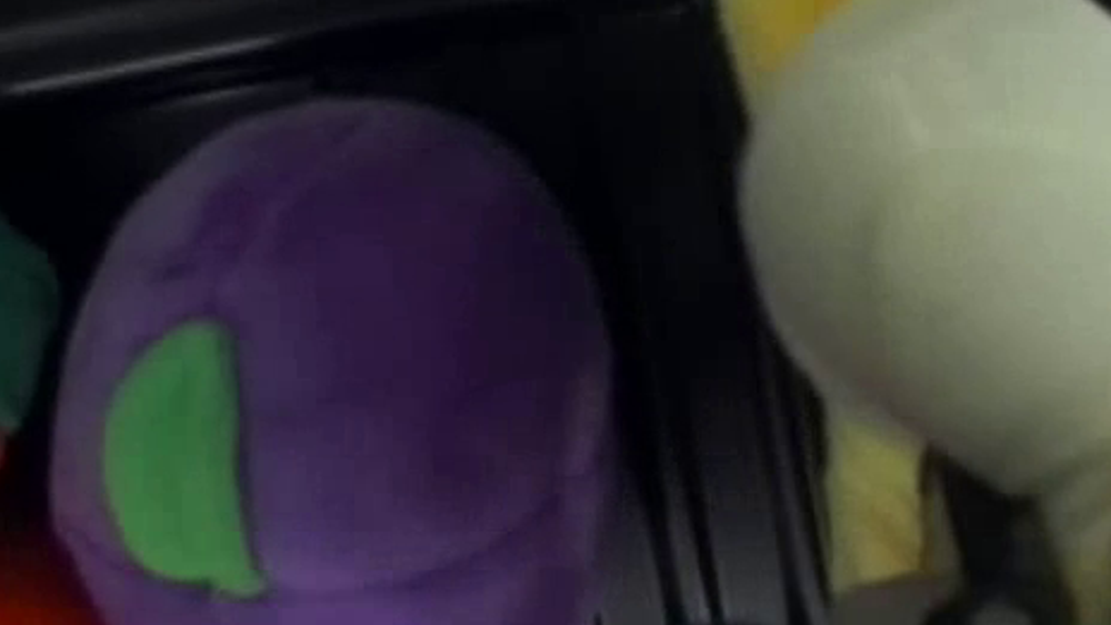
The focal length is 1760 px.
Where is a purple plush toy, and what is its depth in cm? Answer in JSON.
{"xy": [331, 448], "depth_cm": 18.1}
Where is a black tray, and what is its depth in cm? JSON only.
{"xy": [501, 5], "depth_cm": 22.1}
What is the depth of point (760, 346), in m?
0.248
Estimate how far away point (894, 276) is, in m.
0.149
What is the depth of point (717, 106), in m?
0.244
